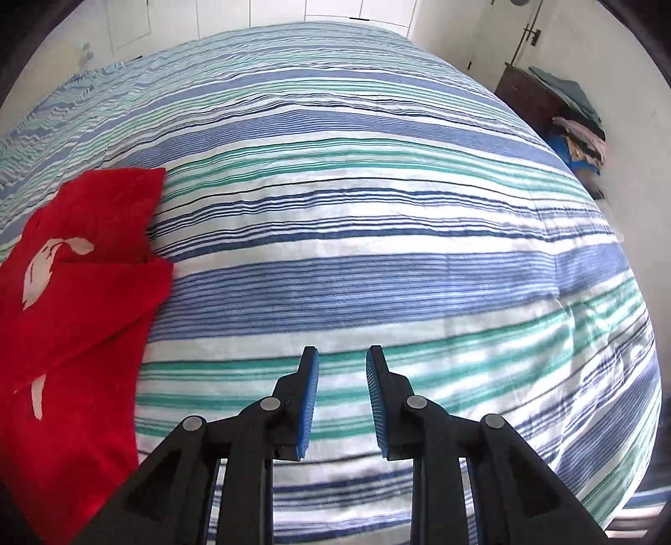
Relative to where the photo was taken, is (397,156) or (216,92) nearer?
(397,156)

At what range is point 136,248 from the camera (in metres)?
0.14

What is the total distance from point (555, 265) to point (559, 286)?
0.90 inches

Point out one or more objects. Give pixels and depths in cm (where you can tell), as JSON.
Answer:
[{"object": "sweater", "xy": [76, 302]}, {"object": "striped bedcover", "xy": [377, 235], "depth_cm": 17.0}, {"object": "dark cabinet", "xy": [532, 101]}]

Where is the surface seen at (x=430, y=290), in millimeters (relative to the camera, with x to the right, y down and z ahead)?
(59, 2, 158)

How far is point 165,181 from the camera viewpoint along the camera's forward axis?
179 mm

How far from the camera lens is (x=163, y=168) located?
0.18 m

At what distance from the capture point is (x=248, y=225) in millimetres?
164

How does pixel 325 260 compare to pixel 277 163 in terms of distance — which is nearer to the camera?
pixel 325 260

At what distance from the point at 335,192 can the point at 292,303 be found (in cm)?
9.1

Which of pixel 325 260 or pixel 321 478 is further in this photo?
pixel 325 260

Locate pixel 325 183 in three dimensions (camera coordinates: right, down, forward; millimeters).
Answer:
(-10, -80, 185)

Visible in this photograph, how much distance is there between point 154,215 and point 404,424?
0.22 meters

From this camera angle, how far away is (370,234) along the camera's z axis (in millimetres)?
170

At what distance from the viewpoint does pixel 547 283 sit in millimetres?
176

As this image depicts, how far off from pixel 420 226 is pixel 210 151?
199 millimetres

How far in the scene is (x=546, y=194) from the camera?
0.767 ft

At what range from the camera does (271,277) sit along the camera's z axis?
0.492ft
